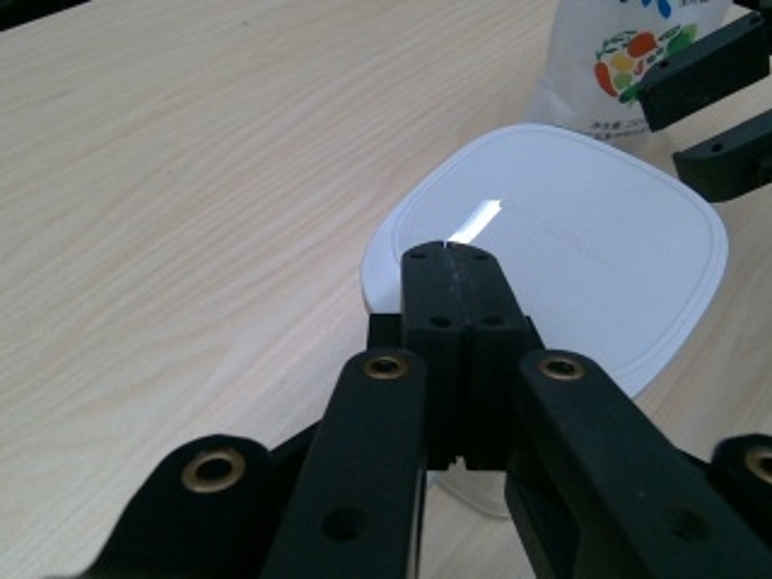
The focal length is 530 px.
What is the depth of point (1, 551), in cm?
19.0
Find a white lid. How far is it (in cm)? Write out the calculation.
Location: (604, 237)
Opposite edges: (405, 200), (710, 298)
Apparent size = sqrt((710 - 405)^2 + (298 - 200)^2) = 320 px
Actual size ≈ 7.5 cm
Distance = focal length * actual size / apparent size = 530 * 7.5 / 320 = 12.4 cm
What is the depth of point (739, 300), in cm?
26.2
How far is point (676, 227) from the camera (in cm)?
11.8
